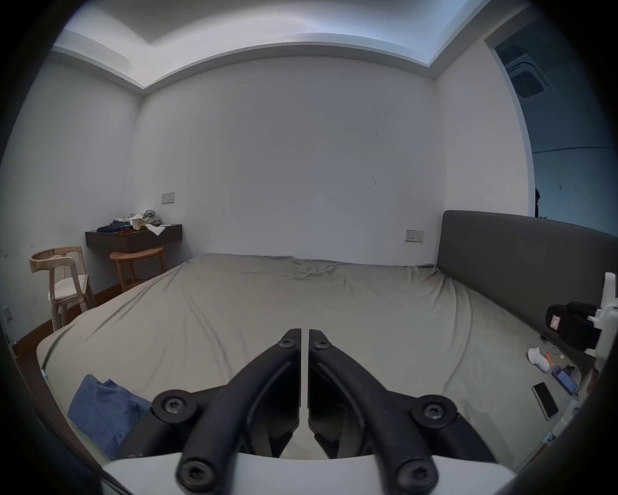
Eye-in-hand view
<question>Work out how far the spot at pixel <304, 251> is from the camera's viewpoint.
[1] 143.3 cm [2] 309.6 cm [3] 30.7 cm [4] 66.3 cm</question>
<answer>1</answer>
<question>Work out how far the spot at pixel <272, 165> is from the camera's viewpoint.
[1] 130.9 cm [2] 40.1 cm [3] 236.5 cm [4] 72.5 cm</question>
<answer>1</answer>
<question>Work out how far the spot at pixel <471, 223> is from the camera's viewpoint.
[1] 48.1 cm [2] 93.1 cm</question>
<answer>2</answer>
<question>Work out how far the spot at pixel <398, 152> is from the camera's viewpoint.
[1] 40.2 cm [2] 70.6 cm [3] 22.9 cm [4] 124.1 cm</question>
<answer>4</answer>
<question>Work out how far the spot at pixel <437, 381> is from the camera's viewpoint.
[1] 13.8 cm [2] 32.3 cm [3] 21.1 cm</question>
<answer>2</answer>
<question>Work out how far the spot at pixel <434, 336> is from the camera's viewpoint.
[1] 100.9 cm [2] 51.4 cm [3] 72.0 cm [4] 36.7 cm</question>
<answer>2</answer>
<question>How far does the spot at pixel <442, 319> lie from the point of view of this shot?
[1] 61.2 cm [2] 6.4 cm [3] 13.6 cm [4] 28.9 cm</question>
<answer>1</answer>
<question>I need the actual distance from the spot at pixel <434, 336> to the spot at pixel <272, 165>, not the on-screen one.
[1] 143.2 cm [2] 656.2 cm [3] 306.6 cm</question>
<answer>1</answer>
